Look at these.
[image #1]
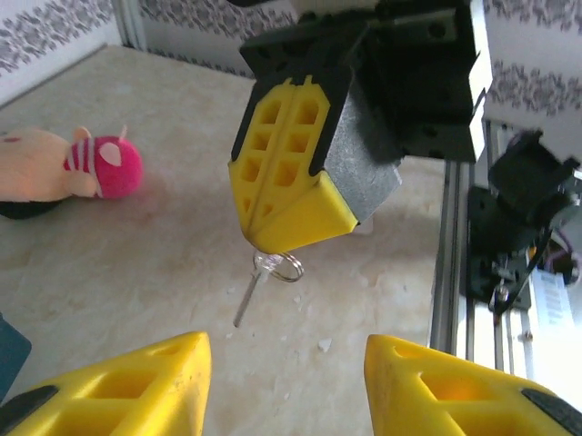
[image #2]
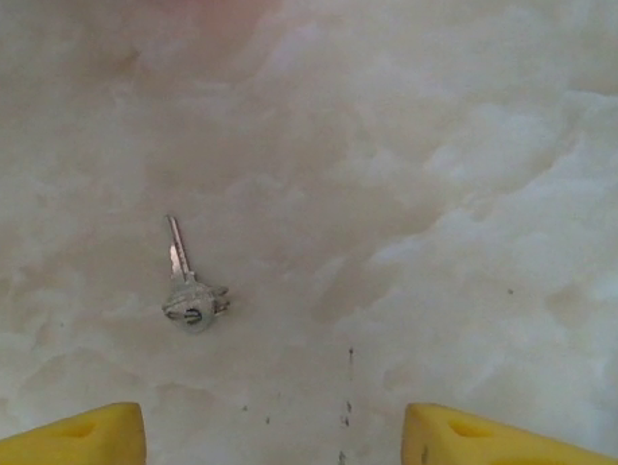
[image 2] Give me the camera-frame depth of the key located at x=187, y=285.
173 mm

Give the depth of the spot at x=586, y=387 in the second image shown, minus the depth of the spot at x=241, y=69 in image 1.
-618 mm

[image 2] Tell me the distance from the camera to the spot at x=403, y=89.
181 mm

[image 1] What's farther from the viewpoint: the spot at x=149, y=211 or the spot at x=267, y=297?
the spot at x=149, y=211

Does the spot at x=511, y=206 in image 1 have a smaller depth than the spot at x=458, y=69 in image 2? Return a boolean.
false

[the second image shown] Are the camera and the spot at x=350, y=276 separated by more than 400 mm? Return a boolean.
false

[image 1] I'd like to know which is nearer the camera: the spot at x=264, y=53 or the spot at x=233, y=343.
the spot at x=264, y=53

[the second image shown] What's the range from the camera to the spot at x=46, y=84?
188 mm

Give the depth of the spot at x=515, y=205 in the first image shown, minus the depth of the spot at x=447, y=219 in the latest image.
211 mm

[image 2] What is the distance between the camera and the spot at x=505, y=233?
172 mm

